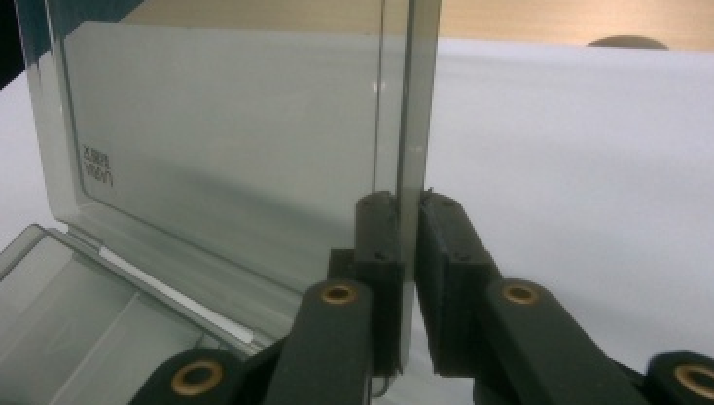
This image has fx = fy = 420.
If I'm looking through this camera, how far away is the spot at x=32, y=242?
20.2 cm
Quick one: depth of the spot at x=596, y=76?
20.1 cm
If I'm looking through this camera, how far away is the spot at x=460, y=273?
7.7 cm
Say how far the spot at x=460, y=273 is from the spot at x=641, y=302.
10.0 cm
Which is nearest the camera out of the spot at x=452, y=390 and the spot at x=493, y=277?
The spot at x=493, y=277
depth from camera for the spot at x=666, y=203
15.5 cm
